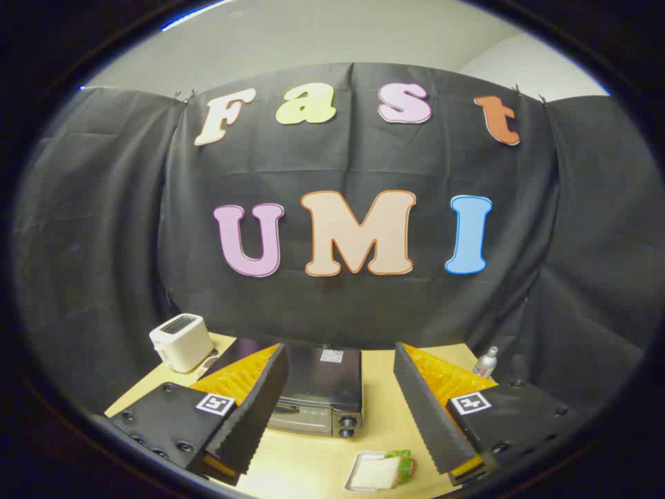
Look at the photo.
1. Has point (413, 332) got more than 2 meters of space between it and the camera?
no
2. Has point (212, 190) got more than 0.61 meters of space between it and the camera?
yes
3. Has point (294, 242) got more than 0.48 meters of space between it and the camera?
yes
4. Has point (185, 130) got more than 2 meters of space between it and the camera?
no
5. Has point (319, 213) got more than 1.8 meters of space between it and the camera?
no
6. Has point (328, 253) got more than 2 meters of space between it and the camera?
no
